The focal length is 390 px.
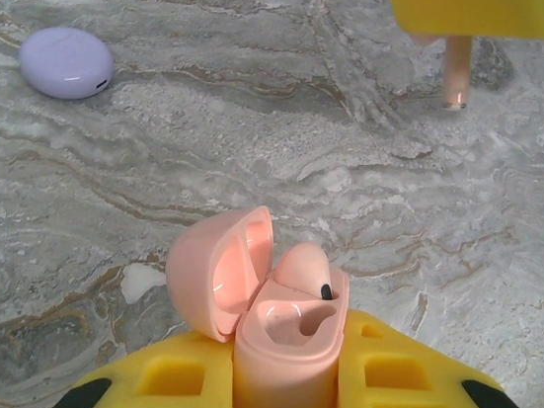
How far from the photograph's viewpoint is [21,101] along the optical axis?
0.218 m

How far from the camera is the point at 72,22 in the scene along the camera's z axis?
26.2 centimetres

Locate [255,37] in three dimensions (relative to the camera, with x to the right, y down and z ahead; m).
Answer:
(-0.014, -0.135, 0.308)

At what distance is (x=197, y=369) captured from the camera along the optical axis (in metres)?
0.069

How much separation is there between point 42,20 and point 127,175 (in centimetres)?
13.8

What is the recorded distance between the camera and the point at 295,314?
3.19 inches

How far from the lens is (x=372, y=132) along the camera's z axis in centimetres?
28.4

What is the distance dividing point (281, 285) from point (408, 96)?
0.282 m

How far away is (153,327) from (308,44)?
0.255 meters

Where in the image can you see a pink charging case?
(283, 337)

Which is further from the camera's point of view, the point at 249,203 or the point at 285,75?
the point at 285,75

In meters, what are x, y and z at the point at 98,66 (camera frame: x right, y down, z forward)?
(-0.101, -0.080, 0.224)

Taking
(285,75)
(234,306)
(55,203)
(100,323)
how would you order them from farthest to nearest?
(285,75), (55,203), (100,323), (234,306)

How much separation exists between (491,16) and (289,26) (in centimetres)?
28.6

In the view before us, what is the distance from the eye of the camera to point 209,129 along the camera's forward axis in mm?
244

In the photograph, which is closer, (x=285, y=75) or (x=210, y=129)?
(x=210, y=129)

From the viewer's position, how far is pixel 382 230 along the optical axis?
0.782 feet

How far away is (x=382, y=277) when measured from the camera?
221 mm
